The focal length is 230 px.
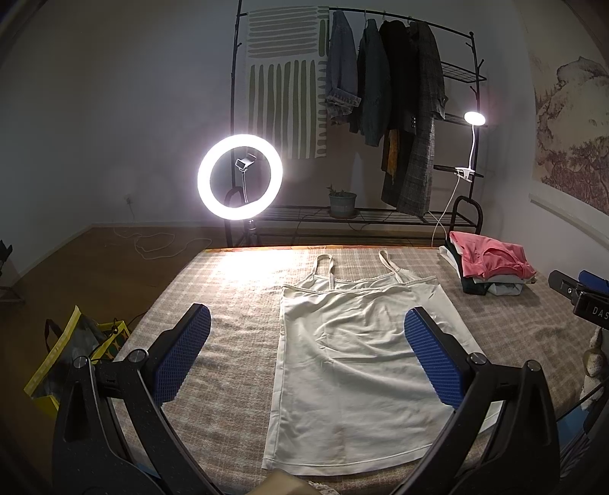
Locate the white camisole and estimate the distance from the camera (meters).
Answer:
(361, 361), 0.333 meters

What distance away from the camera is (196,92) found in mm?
1340

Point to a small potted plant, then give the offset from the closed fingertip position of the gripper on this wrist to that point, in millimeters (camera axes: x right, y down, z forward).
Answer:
(342,201), offset (197, -240, 1099)

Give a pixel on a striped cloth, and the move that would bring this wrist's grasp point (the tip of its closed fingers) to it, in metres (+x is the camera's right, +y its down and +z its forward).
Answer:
(285, 87), offset (-0.101, -0.813, 0.885)

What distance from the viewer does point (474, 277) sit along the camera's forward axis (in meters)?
0.475

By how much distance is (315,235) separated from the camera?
1.559m

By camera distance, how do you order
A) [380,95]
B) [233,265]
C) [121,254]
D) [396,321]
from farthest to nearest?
[121,254] → [380,95] → [233,265] → [396,321]

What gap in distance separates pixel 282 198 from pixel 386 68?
1140 mm

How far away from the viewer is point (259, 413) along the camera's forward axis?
0.255 meters

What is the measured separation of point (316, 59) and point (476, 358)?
1.301 metres

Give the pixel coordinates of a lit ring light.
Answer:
[239,177]

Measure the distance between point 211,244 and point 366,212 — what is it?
102.3 centimetres

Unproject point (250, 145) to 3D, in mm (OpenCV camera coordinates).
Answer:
(-157, -269, 616)

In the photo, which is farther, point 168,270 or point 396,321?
point 168,270

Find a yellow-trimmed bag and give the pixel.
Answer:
(76, 350)

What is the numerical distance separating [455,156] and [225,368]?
189.4cm

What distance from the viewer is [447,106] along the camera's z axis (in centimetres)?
129.7

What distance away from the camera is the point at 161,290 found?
101.7cm

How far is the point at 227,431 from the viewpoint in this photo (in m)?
0.222

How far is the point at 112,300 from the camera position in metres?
0.891

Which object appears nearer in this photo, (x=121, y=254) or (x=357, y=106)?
(x=357, y=106)

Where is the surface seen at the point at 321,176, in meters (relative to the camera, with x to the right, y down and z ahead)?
(0.115, -0.448, 1.610)

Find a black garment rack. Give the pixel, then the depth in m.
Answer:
[477,97], 0.935 m
